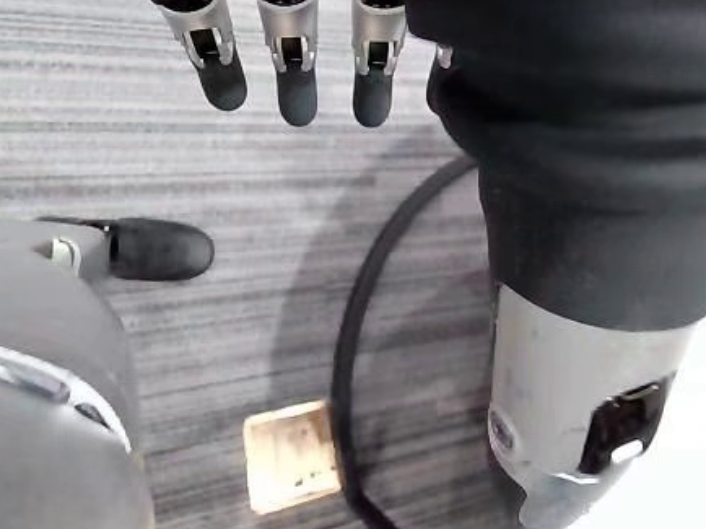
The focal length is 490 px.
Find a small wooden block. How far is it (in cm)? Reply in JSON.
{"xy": [288, 441], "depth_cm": 59.0}
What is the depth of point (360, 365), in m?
0.623
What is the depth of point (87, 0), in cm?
53.9
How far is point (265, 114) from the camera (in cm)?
60.1
